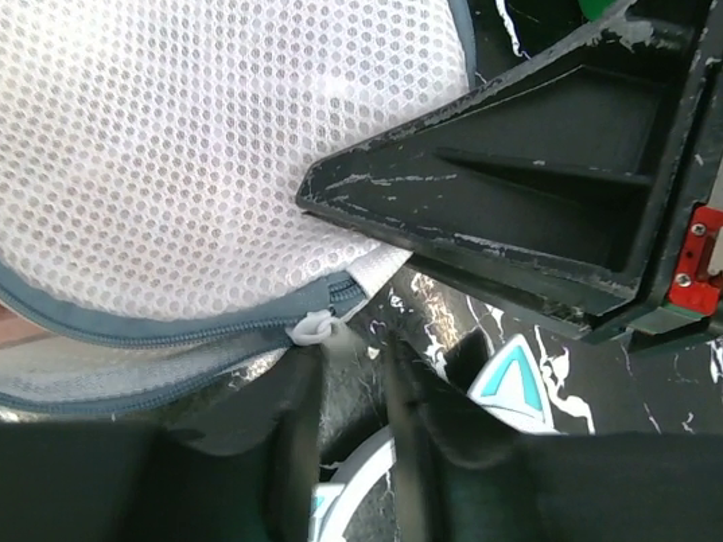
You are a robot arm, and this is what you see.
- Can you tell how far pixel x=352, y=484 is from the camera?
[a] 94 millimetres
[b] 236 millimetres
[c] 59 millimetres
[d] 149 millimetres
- b
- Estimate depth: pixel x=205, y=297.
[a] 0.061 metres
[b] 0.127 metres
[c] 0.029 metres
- b
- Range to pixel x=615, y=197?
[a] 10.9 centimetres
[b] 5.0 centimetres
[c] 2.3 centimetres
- a
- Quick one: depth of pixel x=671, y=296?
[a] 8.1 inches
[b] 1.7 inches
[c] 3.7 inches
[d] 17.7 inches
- c
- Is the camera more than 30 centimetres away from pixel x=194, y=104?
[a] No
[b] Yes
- a
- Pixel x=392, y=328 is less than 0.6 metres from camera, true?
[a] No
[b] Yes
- b
